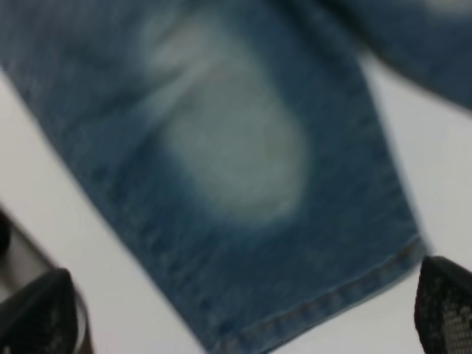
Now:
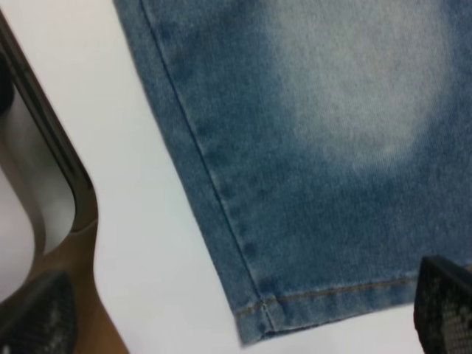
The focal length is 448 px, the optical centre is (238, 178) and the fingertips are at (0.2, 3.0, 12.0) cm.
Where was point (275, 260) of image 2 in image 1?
[227, 308]
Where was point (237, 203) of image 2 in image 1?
[186, 273]
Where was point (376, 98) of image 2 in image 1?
[263, 172]
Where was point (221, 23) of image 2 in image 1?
[139, 154]
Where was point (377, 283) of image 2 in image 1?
[309, 303]
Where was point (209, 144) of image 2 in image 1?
[153, 236]
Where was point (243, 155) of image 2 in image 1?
[180, 237]
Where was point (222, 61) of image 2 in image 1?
[146, 179]
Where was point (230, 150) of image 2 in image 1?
[170, 236]
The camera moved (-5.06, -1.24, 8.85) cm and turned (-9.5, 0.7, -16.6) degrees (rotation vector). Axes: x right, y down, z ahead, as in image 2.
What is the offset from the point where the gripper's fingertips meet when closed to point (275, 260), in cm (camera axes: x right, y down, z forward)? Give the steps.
Match in image 1: (227, 308)
Lens distortion: small
Corrected for the turn = (227, 308) rotated by (9.5, -0.7, 16.6) degrees = (197, 223)
Disparity in x = 197 - 275 = -78 px
Pixels from centre = 197 - 238 = -41 px
Depth = (focal length × move right - pixels from centre × move ahead) / disparity = (448 × (-5.06) - (-41) × 8.85) / (-78) = (-2266.88 - (-362.85)) / (-78) = -1904.03 / (-78) = 24.4 cm
Right of the camera = (x - centre x) × depth / focal length = (275 - 238) × 24.4 / 448 = 2.0 cm
Down from the camera = (y - centre y) × depth / focal length = (260 - 178) × 24.4 / 448 = 4.5 cm
From the fingertips = (right, down, depth) - fingertips = (2.0, 4.5, 24.4) - (0.2, 3.0, 12.0) = (1.8, 1.5, 12.4) cm
If I closed now, would that point be between the fingertips? no
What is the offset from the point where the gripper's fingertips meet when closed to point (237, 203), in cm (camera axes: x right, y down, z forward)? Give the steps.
Match in image 1: (186, 273)
Lens distortion: small
Corrected for the turn = (186, 273) rotated by (9.5, -0.7, 16.6) degrees = (167, 179)
Disparity in x = 167 - 237 = -70 px
Pixels from centre = 167 - 238 = -71 px
Depth = (focal length × move right - pixels from centre × move ahead) / disparity = (448 × (-5.06) - (-71) × 8.85) / (-70) = (-2266.88 - (-628.35)) / (-70) = -1638.53 / (-70) = 23.4 cm
Right of the camera = (x - centre x) × depth / focal length = (237 - 238) × 23.4 / 448 = -0.1 cm
Down from the camera = (y - centre y) × depth / focal length = (203 - 178) × 23.4 / 448 = 1.3 cm
From the fingertips = (right, down, depth) - fingertips = (-0.1, 1.3, 23.4) - (0.2, 3.0, 12.0) = (-0.3, -1.7, 11.4) cm
If I closed now, would that point be between the fingertips? no
